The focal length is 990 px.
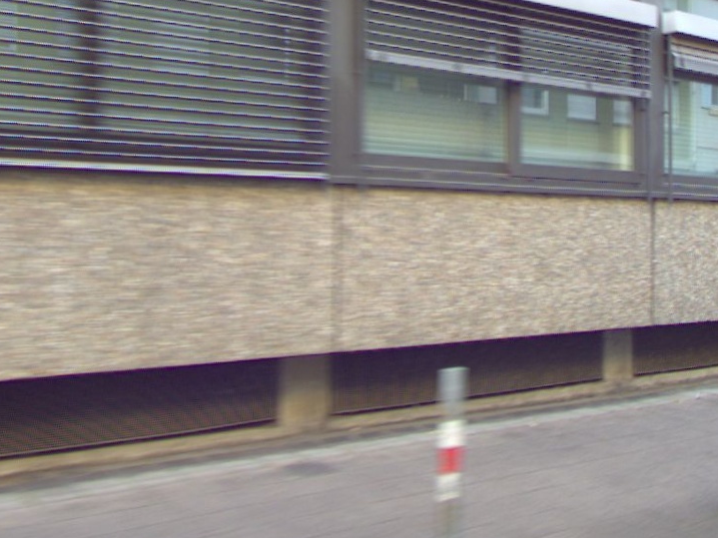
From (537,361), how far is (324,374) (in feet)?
7.26

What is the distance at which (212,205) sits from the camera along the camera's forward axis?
19.6ft

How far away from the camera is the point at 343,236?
6581 millimetres

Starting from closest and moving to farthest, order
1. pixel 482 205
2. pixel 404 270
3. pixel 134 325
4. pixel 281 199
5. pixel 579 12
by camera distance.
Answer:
pixel 134 325
pixel 281 199
pixel 404 270
pixel 482 205
pixel 579 12

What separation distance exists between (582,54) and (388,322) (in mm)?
2975

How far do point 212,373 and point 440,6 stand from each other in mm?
2893

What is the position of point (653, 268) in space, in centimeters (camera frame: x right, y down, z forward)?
(255, -1, 864)

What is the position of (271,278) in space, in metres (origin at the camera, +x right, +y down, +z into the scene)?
(-0.56, 0.06, 6.23)

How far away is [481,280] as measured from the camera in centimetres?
738

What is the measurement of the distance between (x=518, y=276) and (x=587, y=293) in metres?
0.81

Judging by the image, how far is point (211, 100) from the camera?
601cm

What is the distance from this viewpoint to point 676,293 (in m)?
8.83

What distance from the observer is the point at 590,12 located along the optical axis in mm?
8036

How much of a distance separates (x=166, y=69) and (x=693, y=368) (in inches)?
244

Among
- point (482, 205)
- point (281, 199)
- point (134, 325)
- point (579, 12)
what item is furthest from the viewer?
point (579, 12)

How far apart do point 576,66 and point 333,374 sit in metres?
3.26

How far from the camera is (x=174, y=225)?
5.78 metres

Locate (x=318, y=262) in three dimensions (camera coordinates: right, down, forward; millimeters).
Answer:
(-273, -47, 6437)

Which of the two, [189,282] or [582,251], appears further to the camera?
[582,251]

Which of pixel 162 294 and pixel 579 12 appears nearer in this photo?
pixel 162 294

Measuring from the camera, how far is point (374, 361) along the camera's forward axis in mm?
7286

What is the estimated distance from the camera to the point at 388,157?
687 cm

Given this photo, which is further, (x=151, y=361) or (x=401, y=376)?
(x=401, y=376)
